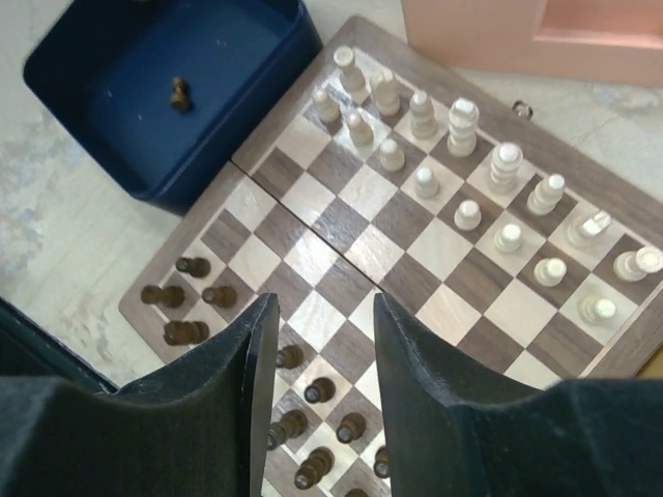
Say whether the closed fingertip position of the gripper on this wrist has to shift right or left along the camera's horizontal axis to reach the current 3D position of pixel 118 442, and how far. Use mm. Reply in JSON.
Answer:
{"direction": "left", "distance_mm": 19}

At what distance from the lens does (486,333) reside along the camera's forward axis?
27.0 centimetres

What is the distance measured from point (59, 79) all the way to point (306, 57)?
227mm

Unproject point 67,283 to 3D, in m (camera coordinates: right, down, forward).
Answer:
(-0.229, 0.030, 0.387)

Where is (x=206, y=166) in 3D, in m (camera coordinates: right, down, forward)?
(-0.091, -0.060, 0.327)

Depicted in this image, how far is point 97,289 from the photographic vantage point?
37.8 centimetres

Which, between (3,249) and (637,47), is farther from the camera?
(3,249)

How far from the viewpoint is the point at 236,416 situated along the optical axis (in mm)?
80

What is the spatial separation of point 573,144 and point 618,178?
0.044 meters

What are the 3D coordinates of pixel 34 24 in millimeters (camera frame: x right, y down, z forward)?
(-301, -227, 454)

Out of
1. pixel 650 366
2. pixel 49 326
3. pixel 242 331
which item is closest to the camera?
pixel 242 331

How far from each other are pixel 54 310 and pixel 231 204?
197 mm

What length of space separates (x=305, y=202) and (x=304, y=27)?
0.120m

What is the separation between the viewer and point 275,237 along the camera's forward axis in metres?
0.316

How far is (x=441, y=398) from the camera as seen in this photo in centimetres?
6.3

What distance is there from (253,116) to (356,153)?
8.2 centimetres

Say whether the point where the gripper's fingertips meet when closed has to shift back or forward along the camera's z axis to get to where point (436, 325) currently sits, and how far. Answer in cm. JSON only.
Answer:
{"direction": "forward", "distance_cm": 12.9}

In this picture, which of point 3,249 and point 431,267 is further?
point 3,249

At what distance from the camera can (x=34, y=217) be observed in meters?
0.409

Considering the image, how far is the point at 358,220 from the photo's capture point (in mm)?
303

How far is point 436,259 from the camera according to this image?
0.285 meters

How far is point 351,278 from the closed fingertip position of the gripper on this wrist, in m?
0.149

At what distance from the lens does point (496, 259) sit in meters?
0.276

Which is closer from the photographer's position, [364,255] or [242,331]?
[242,331]

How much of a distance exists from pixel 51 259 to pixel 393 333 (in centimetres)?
39.3

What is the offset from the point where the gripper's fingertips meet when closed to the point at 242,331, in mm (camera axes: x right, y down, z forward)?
(-19, 2, -43)

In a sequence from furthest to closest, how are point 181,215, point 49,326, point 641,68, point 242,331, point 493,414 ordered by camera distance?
point 49,326, point 181,215, point 641,68, point 242,331, point 493,414
